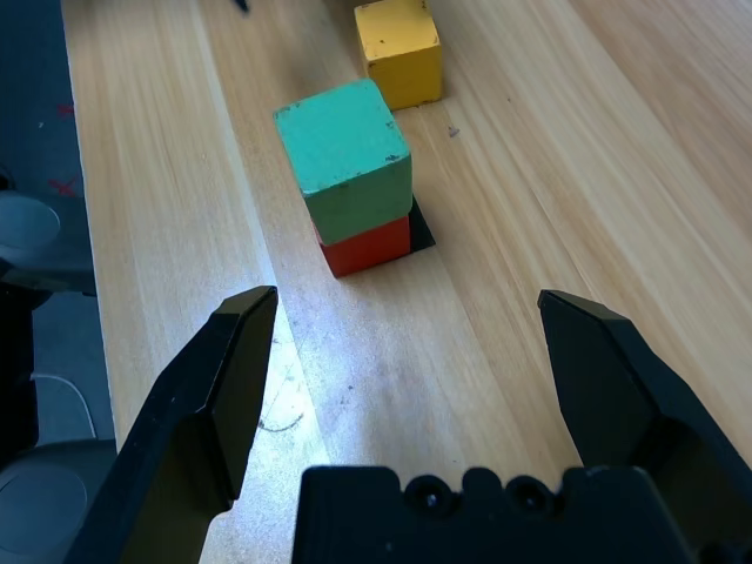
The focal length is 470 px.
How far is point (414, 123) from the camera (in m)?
0.262
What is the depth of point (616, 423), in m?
0.091
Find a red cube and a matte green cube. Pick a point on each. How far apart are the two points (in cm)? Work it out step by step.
Red cube: pixel (367, 247), depth ≈ 21.1 cm
Matte green cube: pixel (347, 159), depth ≈ 16.6 cm
Gap across the image ≈ 2.9 cm
Depth gap = 21.1 - 16.6 = 4.5 cm
Distance = √(gap across the image² + depth gap²) = √(2.9² + 4.5²) = 5.4 cm
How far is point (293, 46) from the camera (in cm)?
29.6
